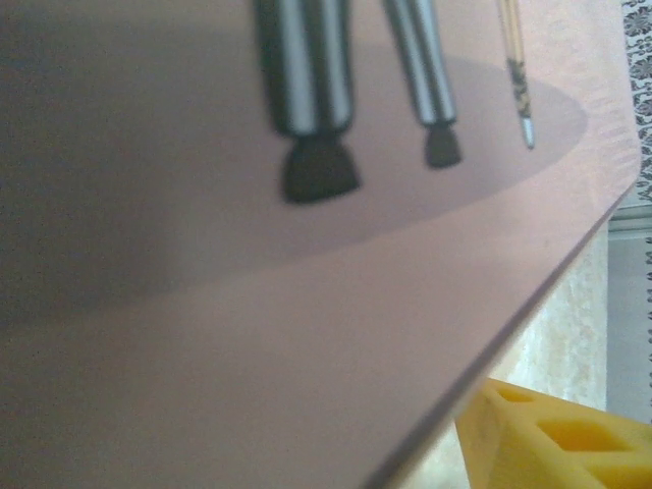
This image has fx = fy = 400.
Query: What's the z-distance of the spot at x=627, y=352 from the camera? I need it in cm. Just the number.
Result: 56
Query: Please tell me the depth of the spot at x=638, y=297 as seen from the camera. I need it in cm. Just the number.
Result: 58
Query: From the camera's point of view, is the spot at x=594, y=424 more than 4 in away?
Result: no
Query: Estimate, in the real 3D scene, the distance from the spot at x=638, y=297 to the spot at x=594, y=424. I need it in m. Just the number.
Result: 0.66
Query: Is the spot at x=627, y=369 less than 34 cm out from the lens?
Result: no
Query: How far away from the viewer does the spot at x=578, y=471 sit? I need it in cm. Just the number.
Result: 6
